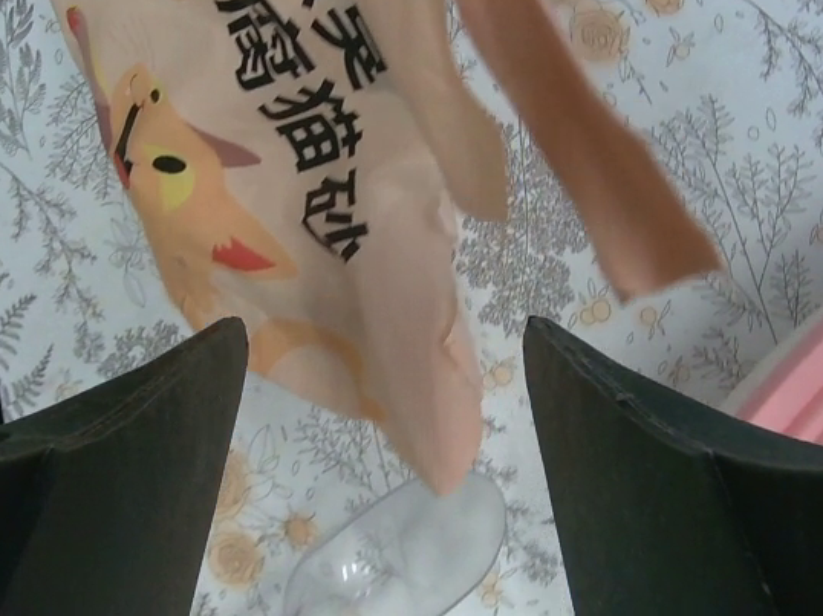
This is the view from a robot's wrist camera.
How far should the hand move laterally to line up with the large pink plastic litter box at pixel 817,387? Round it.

right by 16 centimetres

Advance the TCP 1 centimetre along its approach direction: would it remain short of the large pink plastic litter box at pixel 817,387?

yes

